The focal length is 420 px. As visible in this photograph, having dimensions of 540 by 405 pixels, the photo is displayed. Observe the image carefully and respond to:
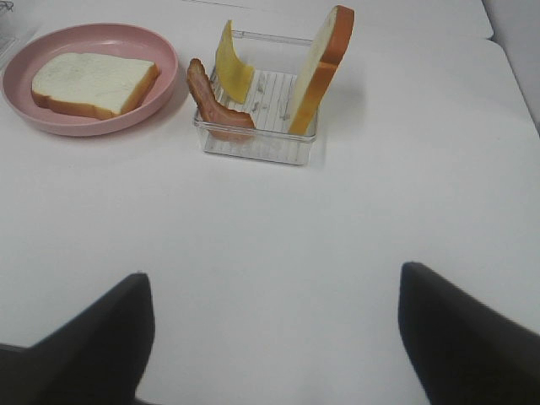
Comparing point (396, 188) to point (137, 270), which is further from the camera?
point (396, 188)

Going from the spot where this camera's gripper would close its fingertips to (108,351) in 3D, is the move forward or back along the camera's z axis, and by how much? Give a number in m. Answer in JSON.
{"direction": "back", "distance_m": 0.031}

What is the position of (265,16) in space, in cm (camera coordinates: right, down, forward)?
(-0.8, -27.1, 67.3)

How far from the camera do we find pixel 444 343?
0.095m

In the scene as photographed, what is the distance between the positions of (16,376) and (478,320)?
0.085 meters

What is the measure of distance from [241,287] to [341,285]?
90 millimetres

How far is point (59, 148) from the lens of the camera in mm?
471

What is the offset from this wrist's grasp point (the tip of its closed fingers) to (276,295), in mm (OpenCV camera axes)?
(5, 64, 252)

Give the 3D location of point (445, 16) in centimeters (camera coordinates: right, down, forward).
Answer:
(28.8, -28.2, 70.4)

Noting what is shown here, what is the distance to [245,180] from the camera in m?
0.456

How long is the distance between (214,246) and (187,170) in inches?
4.10

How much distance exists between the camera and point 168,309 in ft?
1.181

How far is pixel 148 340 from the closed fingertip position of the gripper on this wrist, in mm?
35

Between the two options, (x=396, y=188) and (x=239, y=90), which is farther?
(x=239, y=90)

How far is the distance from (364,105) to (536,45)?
244 mm

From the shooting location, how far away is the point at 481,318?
0.086 meters

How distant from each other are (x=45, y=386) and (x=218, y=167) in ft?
1.323

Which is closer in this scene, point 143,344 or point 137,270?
point 143,344

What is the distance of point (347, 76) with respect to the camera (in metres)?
0.587

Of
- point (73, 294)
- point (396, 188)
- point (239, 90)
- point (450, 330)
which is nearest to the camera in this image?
point (450, 330)

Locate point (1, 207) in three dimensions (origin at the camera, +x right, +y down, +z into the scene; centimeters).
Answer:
(-26.4, 1.9, 41.8)

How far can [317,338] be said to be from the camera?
350 mm

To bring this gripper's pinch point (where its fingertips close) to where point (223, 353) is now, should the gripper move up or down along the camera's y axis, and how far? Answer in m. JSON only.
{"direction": "down", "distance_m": 0.101}

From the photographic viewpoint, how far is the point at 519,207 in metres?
0.453

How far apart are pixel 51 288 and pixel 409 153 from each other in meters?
0.394

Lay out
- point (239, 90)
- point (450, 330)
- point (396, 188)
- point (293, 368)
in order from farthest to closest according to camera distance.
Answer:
point (239, 90) → point (396, 188) → point (293, 368) → point (450, 330)

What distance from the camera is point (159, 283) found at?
0.375 m
